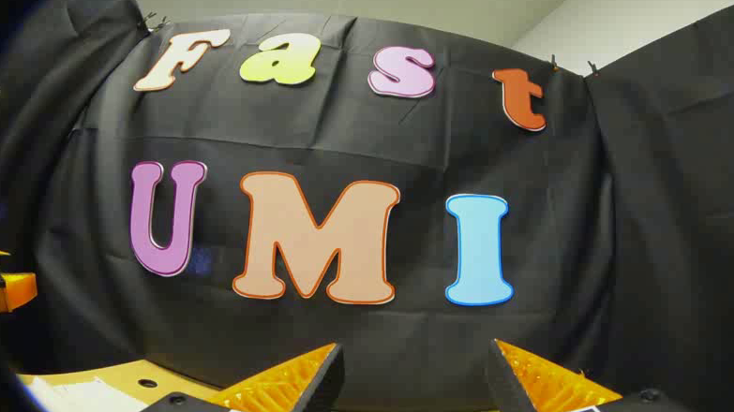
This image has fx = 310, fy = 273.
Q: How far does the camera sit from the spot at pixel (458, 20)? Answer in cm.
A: 164.8
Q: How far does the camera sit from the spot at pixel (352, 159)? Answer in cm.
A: 67.7
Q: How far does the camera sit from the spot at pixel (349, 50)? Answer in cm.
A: 75.3
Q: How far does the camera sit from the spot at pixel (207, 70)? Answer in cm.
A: 66.8
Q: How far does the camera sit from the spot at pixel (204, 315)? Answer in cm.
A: 60.9
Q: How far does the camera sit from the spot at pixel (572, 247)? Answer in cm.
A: 68.9
